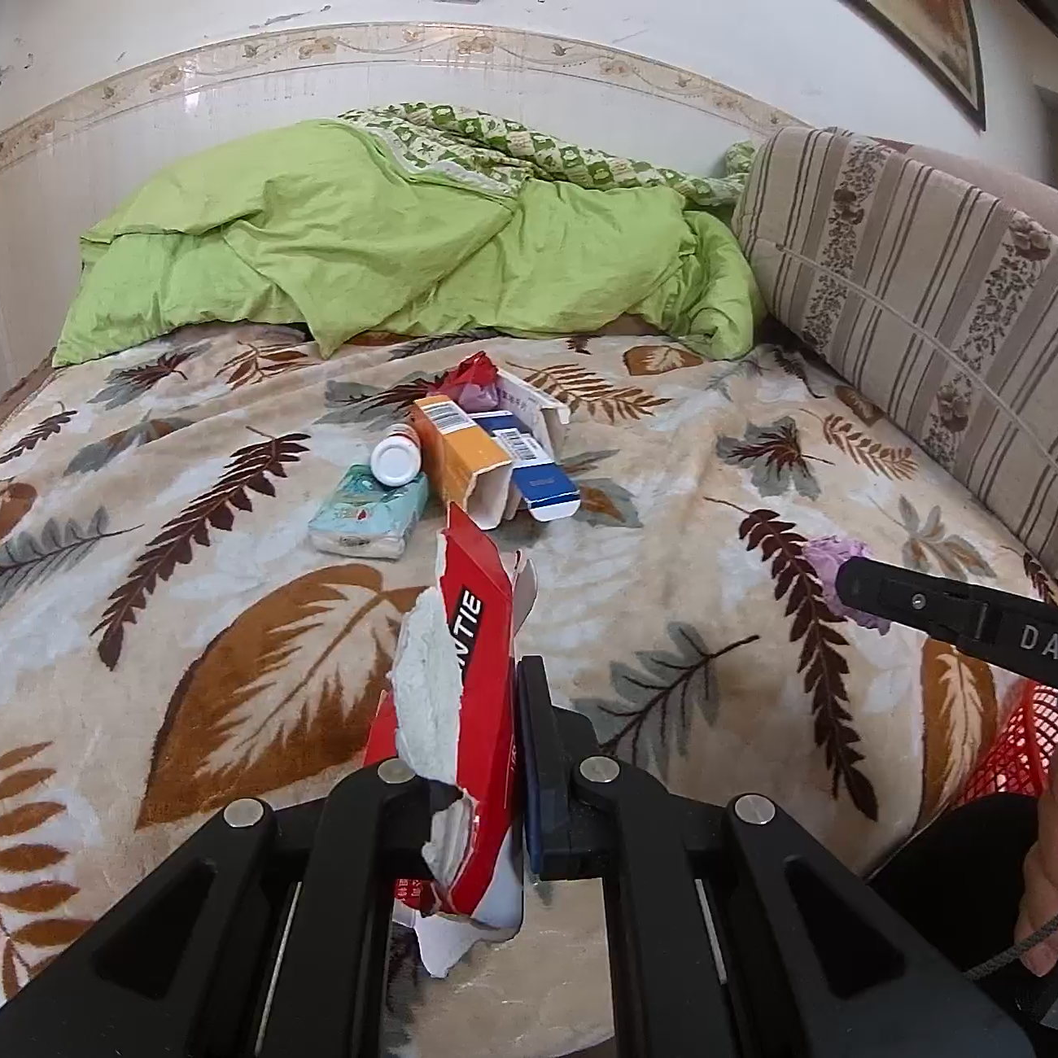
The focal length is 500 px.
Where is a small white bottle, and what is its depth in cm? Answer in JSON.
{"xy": [395, 456], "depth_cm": 29.0}
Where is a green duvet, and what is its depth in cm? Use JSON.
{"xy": [404, 237], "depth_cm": 53.6}
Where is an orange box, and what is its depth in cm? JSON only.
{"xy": [465, 456], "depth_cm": 27.7}
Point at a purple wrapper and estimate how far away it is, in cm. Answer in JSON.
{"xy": [827, 562], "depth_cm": 28.4}
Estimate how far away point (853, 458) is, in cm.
43.8
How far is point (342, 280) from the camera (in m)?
0.515
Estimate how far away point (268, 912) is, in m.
0.054
